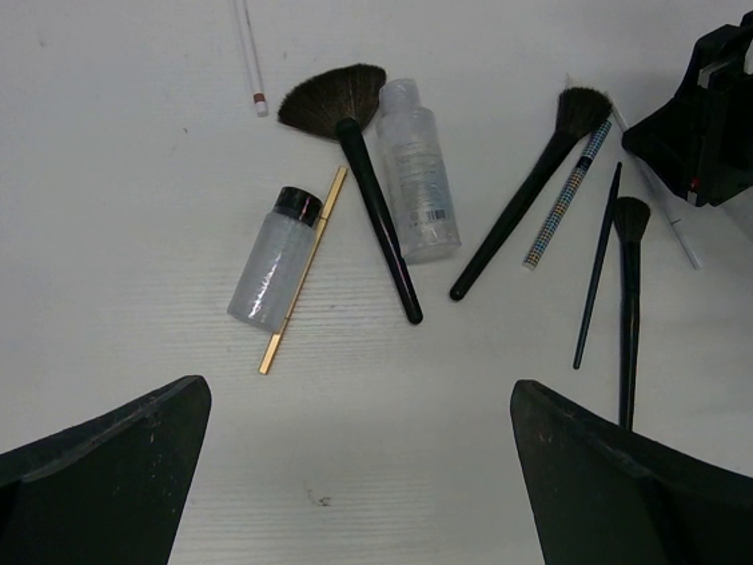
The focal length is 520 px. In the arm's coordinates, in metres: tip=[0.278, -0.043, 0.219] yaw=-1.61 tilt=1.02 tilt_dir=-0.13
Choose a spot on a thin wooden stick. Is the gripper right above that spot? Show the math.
Thin wooden stick: at (341, 172)
Spot straight below the gripper: (328, 393)
Error right in the image ≈ 0.005 m
Error up in the image ≈ 0.150 m
Image right, in the arm's axes = (cos(yaw), sin(yaw)) = (cos(-1.61), sin(-1.61)) = (-0.039, -0.999)
Image up, in the arm's axes = (-sin(yaw), cos(yaw)) = (0.999, -0.039)
Move = error right × image right + error up × image up = 0.005 × (-0.039, -0.999) + 0.150 × (0.999, -0.039) = (0.150, -0.011) m
Target = tip + move = (0.278, -0.043) + (0.150, -0.011) = (0.428, -0.054) m
Length of the move = √(0.150² + (-0.011)²) = 0.150 m
Lined up (within 0.02 m)? 0.150 ≥ 0.02, so no
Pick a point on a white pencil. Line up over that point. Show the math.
White pencil: at (258, 106)
Spot straight below the gripper: (328, 393)
Error right in the image ≈ -0.053 m
Error up in the image ≈ 0.196 m
Image right, in the arm's axes = (cos(yaw), sin(yaw)) = (cos(-1.61), sin(-1.61)) = (-0.039, -0.999)
Image up, in the arm's axes = (-sin(yaw), cos(yaw)) = (0.999, -0.039)
Move = error right × image right + error up × image up = -0.053 × (-0.039, -0.999) + 0.196 × (0.999, -0.039) = (0.198, 0.045) m
Target = tip + move = (0.278, -0.043) + (0.198, 0.045) = (0.476, 0.002) m
Length of the move = √(0.198² + 0.045²) = 0.203 m
Lined up before moving (within 0.02 m)? 0.203 ≥ 0.02, so no
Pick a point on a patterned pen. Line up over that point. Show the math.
Patterned pen: at (600, 136)
Spot straight below the gripper: (328, 393)
Error right in the image ≈ 0.199 m
Error up in the image ≈ 0.191 m
Image right, in the arm's axes = (cos(yaw), sin(yaw)) = (cos(-1.61), sin(-1.61)) = (-0.039, -0.999)
Image up, in the arm's axes = (-sin(yaw), cos(yaw)) = (0.999, -0.039)
Move = error right × image right + error up × image up = 0.199 × (-0.039, -0.999) + 0.191 × (0.999, -0.039) = (0.183, -0.206) m
Target = tip + move = (0.278, -0.043) + (0.183, -0.206) = (0.461, -0.249) m
Length of the move = √(0.183² + (-0.206)²) = 0.276 m
Lined up before moving (within 0.02 m)? 0.276 ≥ 0.02, so no
